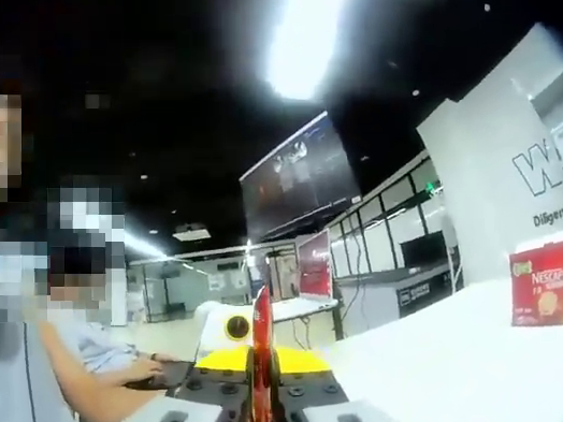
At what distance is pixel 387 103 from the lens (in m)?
2.228

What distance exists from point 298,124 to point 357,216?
138.48 inches

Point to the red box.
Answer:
(551,279)

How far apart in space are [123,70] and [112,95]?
313 mm

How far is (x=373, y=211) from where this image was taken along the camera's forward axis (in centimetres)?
488.6

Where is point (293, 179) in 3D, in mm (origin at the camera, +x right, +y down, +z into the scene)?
(48, -119, 861)

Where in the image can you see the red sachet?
[262, 376]

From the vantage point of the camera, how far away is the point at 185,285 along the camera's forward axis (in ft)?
14.626

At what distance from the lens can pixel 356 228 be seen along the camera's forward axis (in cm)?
540.8

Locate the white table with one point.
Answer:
(455, 370)

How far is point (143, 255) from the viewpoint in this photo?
4.457m

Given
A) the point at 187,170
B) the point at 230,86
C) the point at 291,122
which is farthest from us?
the point at 187,170

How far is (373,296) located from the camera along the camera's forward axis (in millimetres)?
2263

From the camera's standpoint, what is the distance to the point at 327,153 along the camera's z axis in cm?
74.9

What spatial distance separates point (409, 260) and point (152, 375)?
13.137ft

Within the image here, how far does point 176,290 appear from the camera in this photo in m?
4.366

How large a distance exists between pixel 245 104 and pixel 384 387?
2354mm

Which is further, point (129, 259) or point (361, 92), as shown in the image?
point (129, 259)

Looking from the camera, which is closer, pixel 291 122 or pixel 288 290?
pixel 291 122

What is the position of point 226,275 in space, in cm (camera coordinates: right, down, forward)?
(-121.8, 141.7, 476.2)
